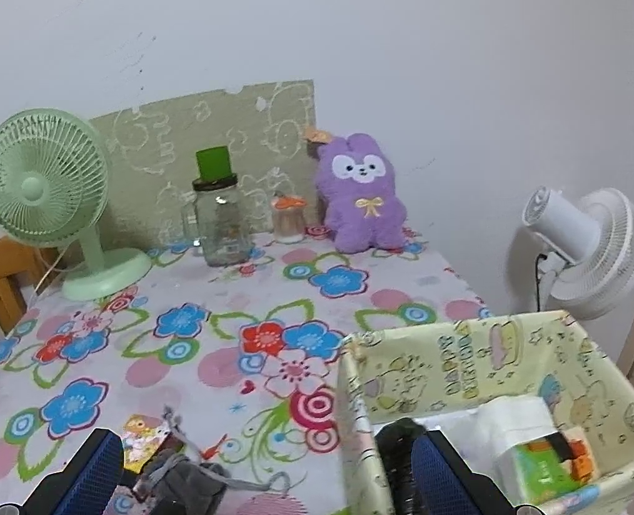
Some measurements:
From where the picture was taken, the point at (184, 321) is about eighteen inches away.
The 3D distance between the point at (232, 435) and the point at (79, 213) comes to fifteen inches.
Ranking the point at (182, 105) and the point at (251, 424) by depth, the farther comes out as the point at (182, 105).
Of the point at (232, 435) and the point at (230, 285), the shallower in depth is the point at (232, 435).
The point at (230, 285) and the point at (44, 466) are fourteen inches apart.
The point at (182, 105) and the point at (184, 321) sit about sixteen inches from each other.
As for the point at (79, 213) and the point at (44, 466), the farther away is the point at (79, 213).
